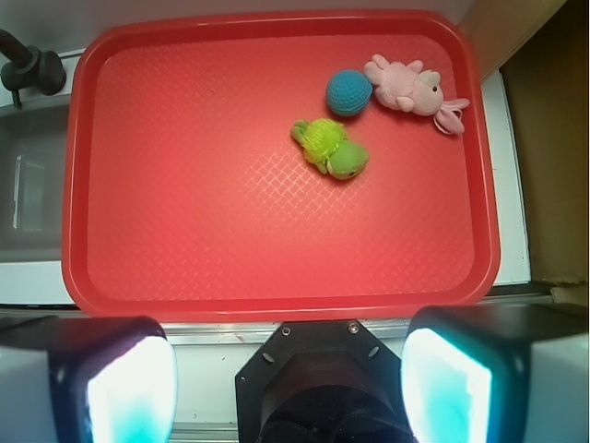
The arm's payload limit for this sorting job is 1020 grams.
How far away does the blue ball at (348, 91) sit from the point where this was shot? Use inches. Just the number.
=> 10.6
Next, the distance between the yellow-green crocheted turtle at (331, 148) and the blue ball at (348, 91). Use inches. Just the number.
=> 2.1
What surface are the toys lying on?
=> A red plastic tray
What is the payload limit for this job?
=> The payload limit for this job is 1020 grams.
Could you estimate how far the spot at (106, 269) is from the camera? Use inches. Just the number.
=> 11.6
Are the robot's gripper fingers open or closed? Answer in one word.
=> Open
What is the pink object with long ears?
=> It is a small plush toy that looks like a rabbit.
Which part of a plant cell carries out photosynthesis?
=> Photosynthesis takes place in the chloroplasts.
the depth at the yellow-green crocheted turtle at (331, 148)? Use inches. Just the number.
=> 10.6
